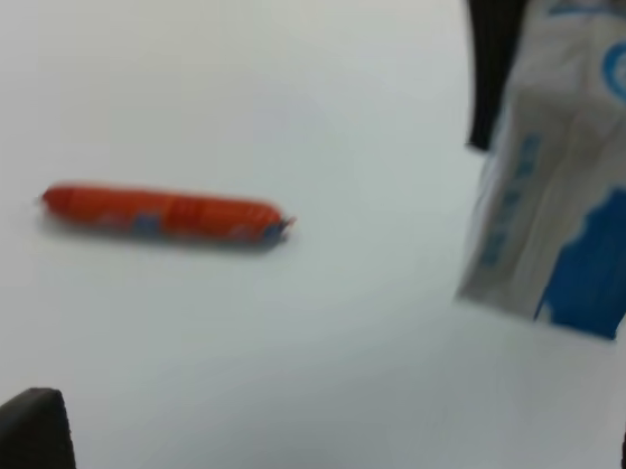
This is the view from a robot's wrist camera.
aligned with the red sausage-shaped tube within 5 centimetres?
No.
How far must I translate sideways so my jaws align with the carton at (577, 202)?
5.3 centimetres to the right.
